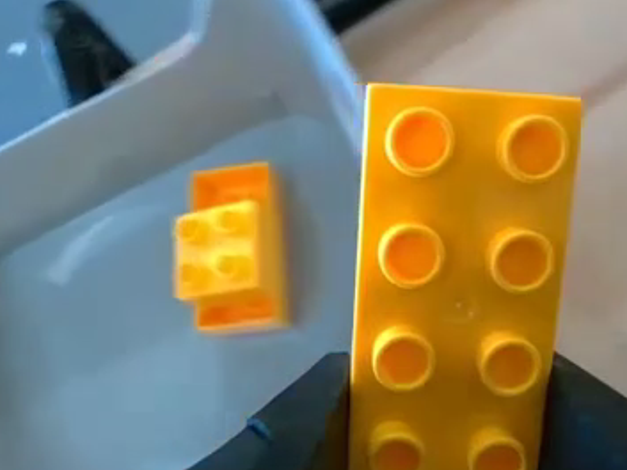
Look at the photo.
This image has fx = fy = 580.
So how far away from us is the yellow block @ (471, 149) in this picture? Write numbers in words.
Three inches
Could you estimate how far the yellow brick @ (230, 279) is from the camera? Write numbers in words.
Eight inches
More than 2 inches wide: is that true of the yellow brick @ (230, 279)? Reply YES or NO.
NO
